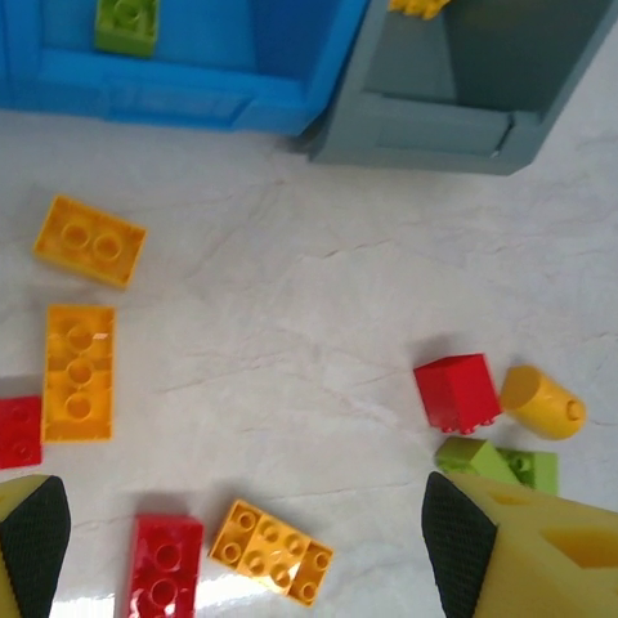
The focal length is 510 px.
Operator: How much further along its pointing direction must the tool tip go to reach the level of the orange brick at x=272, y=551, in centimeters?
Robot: About 10.8 centimeters
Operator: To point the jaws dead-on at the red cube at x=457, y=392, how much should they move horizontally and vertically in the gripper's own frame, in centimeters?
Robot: Right by 12.7 centimeters and down by 10.0 centimeters
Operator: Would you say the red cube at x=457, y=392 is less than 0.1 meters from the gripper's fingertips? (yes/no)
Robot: No
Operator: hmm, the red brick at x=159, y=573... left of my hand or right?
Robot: Left
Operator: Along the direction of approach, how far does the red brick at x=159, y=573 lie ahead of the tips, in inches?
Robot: About 3.6 inches
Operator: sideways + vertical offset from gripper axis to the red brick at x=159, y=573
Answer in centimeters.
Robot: Left by 3.9 centimeters and down by 14.3 centimeters
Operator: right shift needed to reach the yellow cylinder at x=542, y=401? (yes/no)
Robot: Yes
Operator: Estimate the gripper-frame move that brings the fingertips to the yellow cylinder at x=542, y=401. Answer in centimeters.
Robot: Right by 19.2 centimeters, down by 12.0 centimeters and forward by 19.4 centimeters
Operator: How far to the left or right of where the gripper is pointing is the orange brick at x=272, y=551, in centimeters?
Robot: Right by 1.5 centimeters
